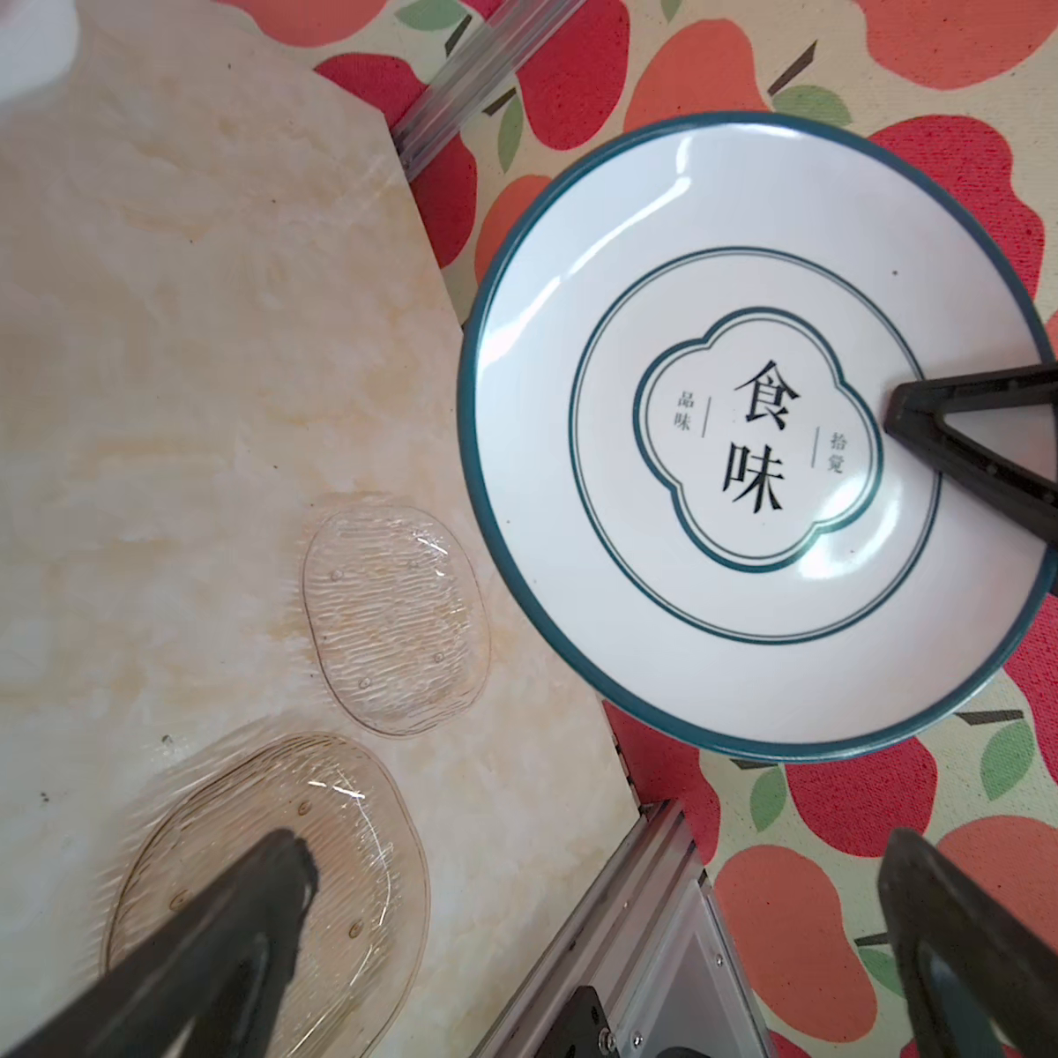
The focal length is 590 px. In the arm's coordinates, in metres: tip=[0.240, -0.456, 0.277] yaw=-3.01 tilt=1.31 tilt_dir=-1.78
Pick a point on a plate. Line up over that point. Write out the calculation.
Plate: pixel (778, 589)
Where the gripper would land: (30, 965)
Error right in the image: about 0.063 m
Error up in the image: about 0.070 m
Image right, in the arm's axes = (cos(yaw), sin(yaw)) = (cos(-3.01), sin(-3.01)) = (-0.991, -0.131)
Image up, in the arm's axes = (-sin(yaw), cos(yaw)) = (0.131, -0.991)
Move = error right * image right + error up * image up = 0.063 * (-0.991, -0.131) + 0.070 * (0.131, -0.991) = (-0.053, -0.078) m
Goal = tip + move = (0.240, -0.456) + (-0.053, -0.078) = (0.187, -0.534) m
Length of the move = sqrt((-0.053)^2 + (-0.078)^2) = 0.094 m
Lined up to begin with (within 0.02 m)? 0.094 >= 0.02, so no
